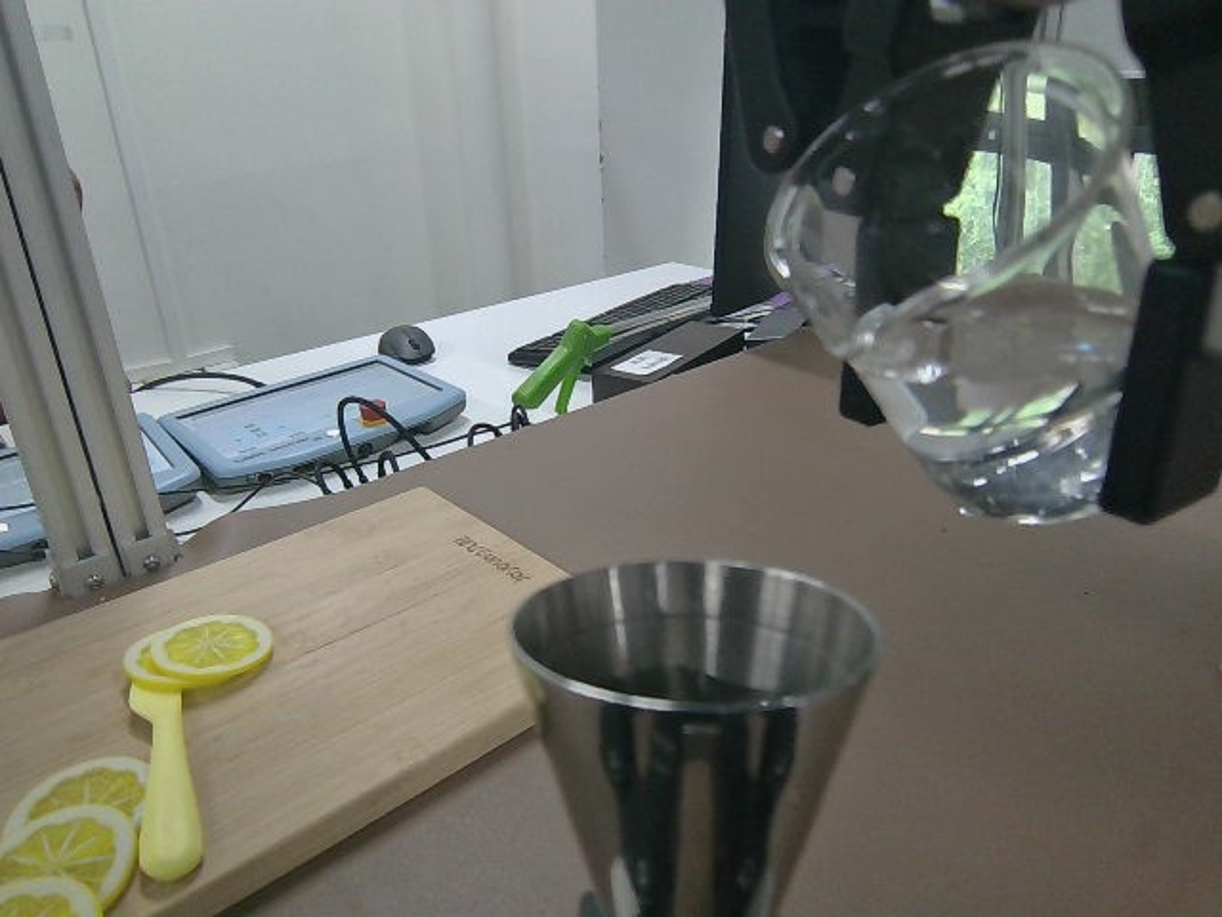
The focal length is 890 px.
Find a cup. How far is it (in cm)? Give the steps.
Location: (957, 243)
Edge pixels: (913, 454), (1000, 45)
Span in the image = sqrt((1000 - 913)^2 + (454 - 45)^2) = 418 px
Actual span ≈ 6.4 cm
Depth = focal length * actual span / span in the image = 890 * 6.4 / 418 = 13.6 cm
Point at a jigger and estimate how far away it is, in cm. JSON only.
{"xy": [694, 686], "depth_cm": 15.5}
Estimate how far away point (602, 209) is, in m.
2.405
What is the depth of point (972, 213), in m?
0.129
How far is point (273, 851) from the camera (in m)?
0.347
